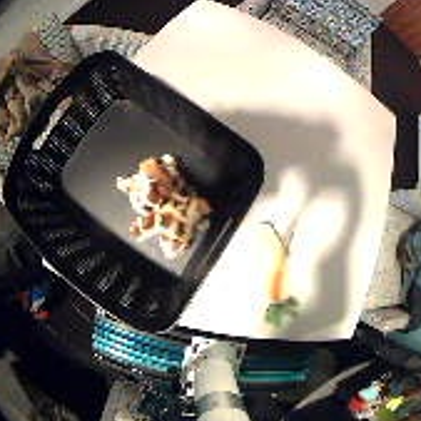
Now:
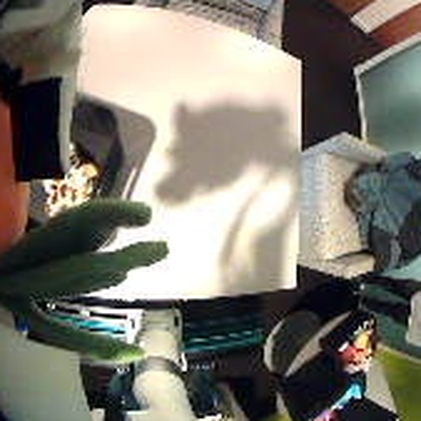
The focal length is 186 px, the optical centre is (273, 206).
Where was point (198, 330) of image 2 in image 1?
[253, 363]
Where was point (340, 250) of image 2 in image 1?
[381, 302]
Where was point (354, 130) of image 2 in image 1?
[412, 182]
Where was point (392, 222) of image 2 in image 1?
out of view
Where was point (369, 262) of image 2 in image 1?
[405, 319]
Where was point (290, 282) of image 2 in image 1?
[348, 333]
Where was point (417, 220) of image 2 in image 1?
out of view
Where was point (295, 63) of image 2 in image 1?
[391, 119]
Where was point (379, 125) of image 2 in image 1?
out of view
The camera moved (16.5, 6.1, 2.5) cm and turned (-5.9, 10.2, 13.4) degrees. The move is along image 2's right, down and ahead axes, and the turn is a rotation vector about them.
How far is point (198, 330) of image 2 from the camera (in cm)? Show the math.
In image 1: (253, 363)
Lens distortion: too large to triangulate
Depth ≈ 40.9 cm
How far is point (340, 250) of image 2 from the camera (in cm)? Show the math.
In image 1: (381, 302)
Lens distortion: too large to triangulate
Depth ≈ 109.0 cm
